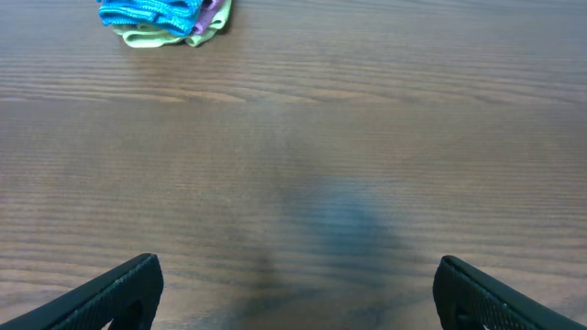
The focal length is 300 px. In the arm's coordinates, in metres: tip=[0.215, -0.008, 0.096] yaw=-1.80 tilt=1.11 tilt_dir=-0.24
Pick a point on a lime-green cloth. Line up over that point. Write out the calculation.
Lime-green cloth: pixel (143, 36)
Where the gripper would land: (288, 329)
Error right in the image ≈ -0.175 m
Error up in the image ≈ 0.297 m
Image right, in the arm's axes = (cos(yaw), sin(yaw)) = (cos(-1.80), sin(-1.80)) = (-0.227, -0.974)
Image up, in the arm's axes = (-sin(yaw), cos(yaw)) = (0.974, -0.227)
Move = error right · image right + error up · image up = -0.175 · (-0.227, -0.974) + 0.297 · (0.974, -0.227) = (0.329, 0.103) m
Goal = tip + move = (0.215, -0.008) + (0.329, 0.103) = (0.544, 0.095) m
Length of the move = √(0.329² + 0.103²) = 0.345 m
Lined up before the move (within 0.02 m)? 0.345 ≥ 0.02, so no
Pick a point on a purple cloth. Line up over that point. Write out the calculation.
Purple cloth: pixel (204, 21)
Where the gripper would land: (288, 329)
Error right in the image ≈ -0.104 m
Error up in the image ≈ 0.316 m
Image right, in the arm's axes = (cos(yaw), sin(yaw)) = (cos(-1.80), sin(-1.80)) = (-0.227, -0.974)
Image up, in the arm's axes = (-sin(yaw), cos(yaw)) = (0.974, -0.227)
Move = error right · image right + error up · image up = -0.104 · (-0.227, -0.974) + 0.316 · (0.974, -0.227) = (0.331, 0.030) m
Goal = tip + move = (0.215, -0.008) + (0.331, 0.030) = (0.546, 0.022) m
Length of the move = √(0.331² + 0.030²) = 0.332 m
Lined up before the move (within 0.02 m)? 0.332 ≥ 0.02, so no
